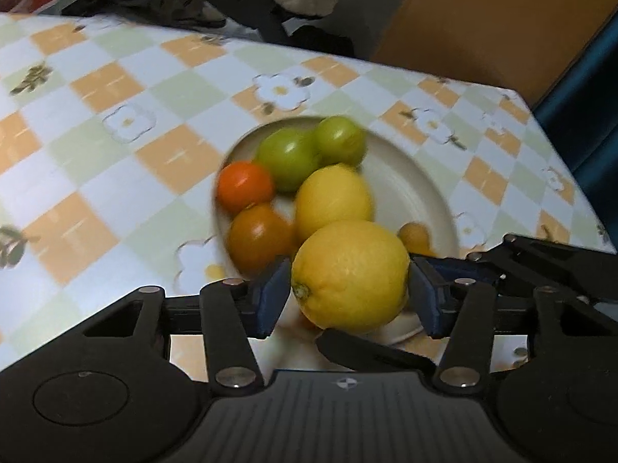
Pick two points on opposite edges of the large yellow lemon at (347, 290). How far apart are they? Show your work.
True size: about 4.9 cm
Edges: (344, 330), (354, 221)
Size in pixels = sqrt((354 - 344)^2 + (330 - 221)^2) = 109 px
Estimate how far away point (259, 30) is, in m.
1.03
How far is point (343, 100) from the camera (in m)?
0.41
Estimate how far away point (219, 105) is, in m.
0.33
